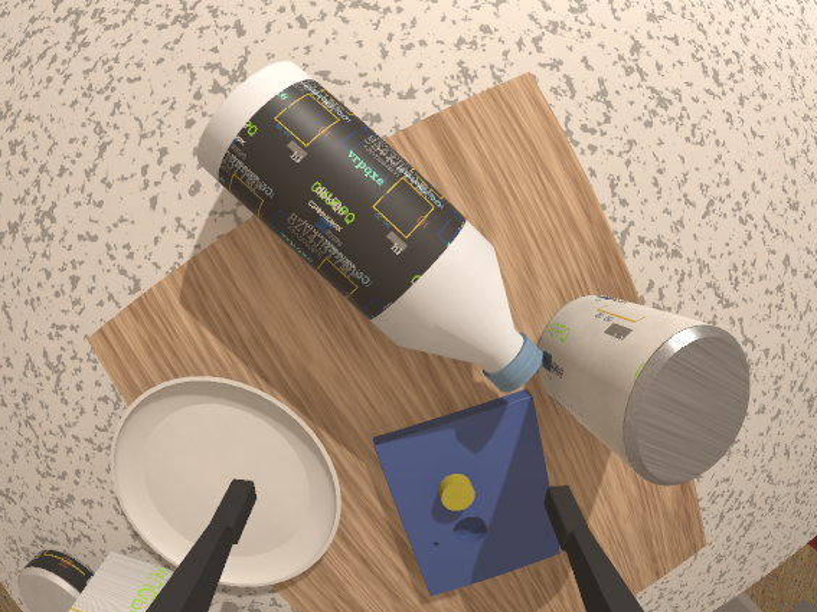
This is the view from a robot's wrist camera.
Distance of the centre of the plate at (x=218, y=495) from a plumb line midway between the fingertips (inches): 4.8
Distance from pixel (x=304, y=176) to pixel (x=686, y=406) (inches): 7.2
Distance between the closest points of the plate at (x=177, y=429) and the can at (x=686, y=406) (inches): 5.2
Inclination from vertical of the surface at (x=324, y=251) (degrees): 48
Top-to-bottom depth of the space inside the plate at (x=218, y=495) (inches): 0.4
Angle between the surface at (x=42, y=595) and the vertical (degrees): 90
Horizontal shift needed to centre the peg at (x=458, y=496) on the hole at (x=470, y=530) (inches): 1.4
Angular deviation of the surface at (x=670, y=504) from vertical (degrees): 90
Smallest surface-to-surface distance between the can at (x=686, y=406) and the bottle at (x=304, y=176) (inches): 0.5
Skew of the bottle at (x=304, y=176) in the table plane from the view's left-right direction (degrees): 44
